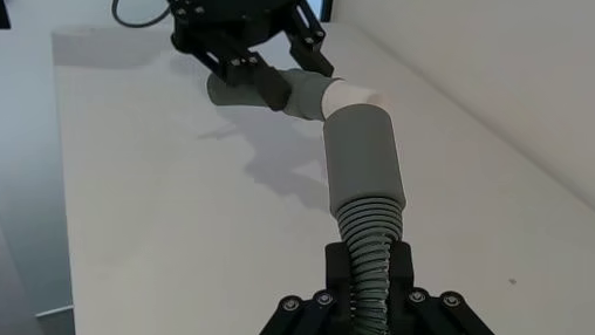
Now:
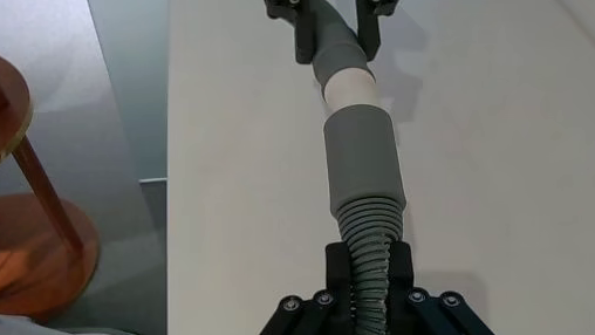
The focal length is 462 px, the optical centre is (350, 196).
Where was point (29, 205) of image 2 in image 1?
out of view
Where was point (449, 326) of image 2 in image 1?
on the gripper
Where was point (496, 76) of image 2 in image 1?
hidden
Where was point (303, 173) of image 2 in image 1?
[217, 246]
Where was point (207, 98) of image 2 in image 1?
[112, 194]
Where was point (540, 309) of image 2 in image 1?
hidden
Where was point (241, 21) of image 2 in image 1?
[139, 124]
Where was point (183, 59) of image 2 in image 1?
[83, 162]
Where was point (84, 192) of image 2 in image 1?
out of view
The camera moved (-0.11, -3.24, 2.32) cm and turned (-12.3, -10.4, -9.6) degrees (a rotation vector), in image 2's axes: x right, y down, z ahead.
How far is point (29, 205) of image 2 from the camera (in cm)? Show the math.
Match in image 1: out of view, so can't triangulate
Depth by eye ≈ 103.0 cm
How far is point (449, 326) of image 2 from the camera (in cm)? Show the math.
Match in image 1: it moves with the camera, so can't triangulate
Depth by eye ≈ 13.9 cm
